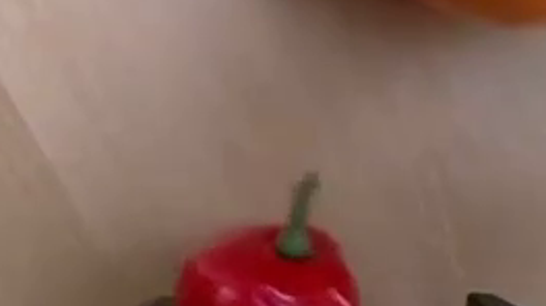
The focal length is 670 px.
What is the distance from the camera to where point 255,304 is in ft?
0.291

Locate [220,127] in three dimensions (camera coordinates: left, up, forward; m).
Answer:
(0.009, 0.004, 0.110)

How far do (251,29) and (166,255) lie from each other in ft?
0.130

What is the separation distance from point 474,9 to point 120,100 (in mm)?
59

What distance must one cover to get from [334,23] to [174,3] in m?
0.026

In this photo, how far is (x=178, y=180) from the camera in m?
0.111

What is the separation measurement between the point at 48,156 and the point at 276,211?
0.039 metres

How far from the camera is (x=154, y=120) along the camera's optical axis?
0.111 meters

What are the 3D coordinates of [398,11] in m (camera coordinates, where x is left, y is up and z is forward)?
(-0.020, 0.022, 0.109)

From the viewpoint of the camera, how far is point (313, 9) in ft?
0.359

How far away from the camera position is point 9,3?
0.364 ft

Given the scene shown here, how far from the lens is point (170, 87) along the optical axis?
11.0 cm

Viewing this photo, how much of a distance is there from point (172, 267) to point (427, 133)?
1.87 inches

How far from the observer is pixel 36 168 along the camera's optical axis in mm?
112

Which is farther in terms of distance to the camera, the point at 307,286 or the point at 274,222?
the point at 274,222

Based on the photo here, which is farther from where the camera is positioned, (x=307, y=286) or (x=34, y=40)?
(x=34, y=40)

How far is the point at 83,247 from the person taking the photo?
0.112m

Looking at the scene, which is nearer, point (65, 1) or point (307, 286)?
point (307, 286)

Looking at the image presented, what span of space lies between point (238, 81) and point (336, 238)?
3.0cm

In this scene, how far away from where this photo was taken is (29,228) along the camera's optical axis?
0.367 ft

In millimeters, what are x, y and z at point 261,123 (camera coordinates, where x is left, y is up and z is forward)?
(2, 5, 110)
